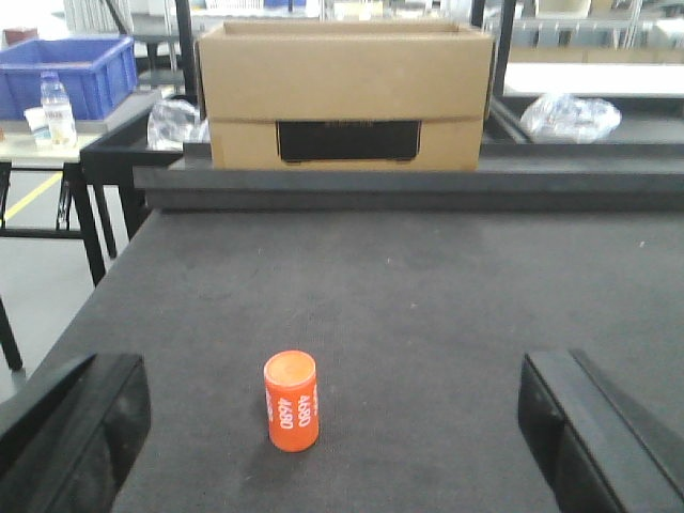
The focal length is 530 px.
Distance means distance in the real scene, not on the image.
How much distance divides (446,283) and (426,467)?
0.988 feet

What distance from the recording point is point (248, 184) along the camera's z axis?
0.90 metres

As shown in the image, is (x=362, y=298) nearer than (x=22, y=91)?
Yes

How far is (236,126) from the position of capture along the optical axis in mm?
873

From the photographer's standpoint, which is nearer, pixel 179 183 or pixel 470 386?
pixel 470 386

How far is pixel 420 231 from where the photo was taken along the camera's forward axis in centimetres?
86.4

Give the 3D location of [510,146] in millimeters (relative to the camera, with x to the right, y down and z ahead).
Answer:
(383, -189, 1142)

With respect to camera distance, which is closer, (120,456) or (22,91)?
(120,456)

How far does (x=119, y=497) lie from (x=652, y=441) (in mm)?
467

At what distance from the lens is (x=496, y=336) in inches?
24.86

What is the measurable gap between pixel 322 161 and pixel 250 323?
0.36 meters

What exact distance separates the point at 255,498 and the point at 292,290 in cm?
30.7

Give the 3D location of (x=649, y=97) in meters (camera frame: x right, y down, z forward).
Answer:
(1.096, -0.474, 1.844)

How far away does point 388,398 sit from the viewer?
1.777 feet

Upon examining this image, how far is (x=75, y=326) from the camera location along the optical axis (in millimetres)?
653

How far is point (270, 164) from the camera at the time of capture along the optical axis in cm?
90.6

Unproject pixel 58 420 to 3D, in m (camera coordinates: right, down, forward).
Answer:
(-0.045, 0.031, 0.087)

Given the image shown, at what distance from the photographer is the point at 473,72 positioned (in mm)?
848

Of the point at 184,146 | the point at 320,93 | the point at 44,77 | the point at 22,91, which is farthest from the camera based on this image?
the point at 22,91

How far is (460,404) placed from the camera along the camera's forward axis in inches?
21.11

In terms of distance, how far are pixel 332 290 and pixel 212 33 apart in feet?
1.50

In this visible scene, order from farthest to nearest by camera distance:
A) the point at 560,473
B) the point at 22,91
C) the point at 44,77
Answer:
the point at 22,91 > the point at 44,77 > the point at 560,473

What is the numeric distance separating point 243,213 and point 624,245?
24.37 inches
